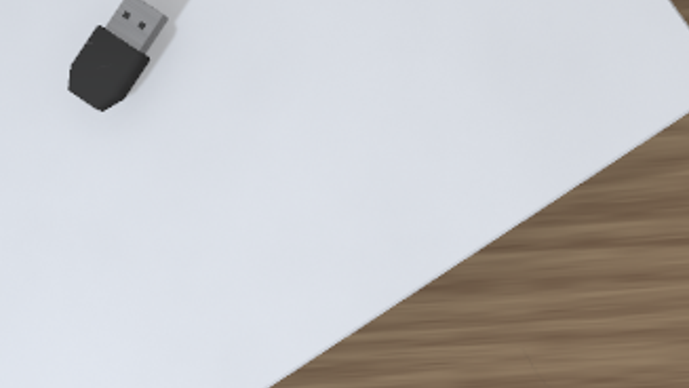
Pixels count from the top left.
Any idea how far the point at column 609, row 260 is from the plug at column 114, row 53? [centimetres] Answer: 14.9 centimetres
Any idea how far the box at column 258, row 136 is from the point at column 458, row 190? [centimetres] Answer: 5.7 centimetres
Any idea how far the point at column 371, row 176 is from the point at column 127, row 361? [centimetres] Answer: 8.3 centimetres
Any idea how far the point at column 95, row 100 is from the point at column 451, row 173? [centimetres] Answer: 9.8 centimetres
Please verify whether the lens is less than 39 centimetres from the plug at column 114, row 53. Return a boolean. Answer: true
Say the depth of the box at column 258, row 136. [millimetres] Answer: 237 millimetres
